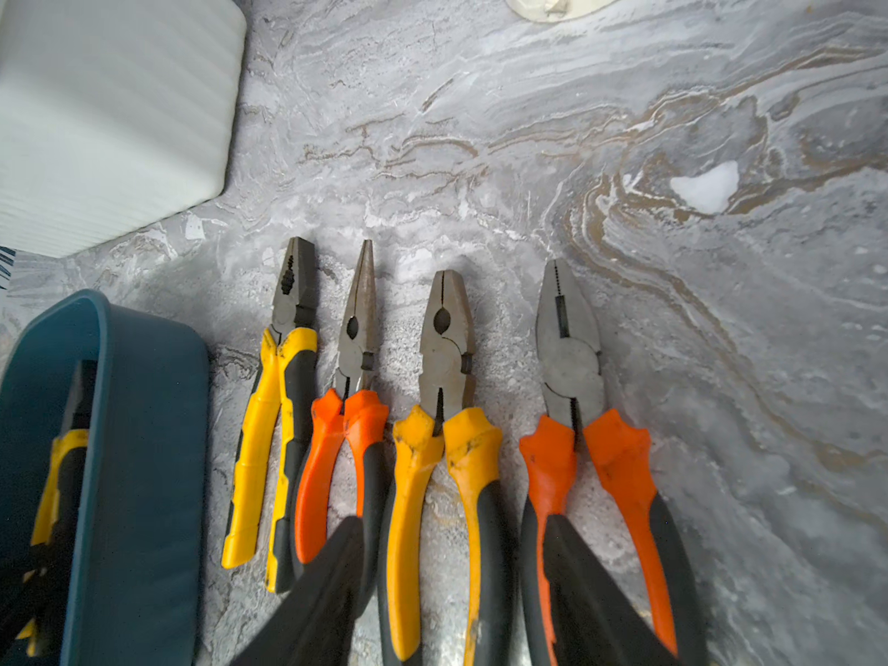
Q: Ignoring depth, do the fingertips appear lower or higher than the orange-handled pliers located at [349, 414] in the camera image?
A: lower
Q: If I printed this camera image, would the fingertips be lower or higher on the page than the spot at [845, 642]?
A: higher
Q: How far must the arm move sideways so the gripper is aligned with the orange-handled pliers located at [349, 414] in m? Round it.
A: 0.05m to the left
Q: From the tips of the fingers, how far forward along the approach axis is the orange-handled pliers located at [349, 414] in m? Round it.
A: 0.08m
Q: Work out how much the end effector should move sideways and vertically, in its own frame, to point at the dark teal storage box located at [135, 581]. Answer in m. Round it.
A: 0.17m to the left / 0.11m down
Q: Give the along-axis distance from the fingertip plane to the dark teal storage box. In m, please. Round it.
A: 0.05m
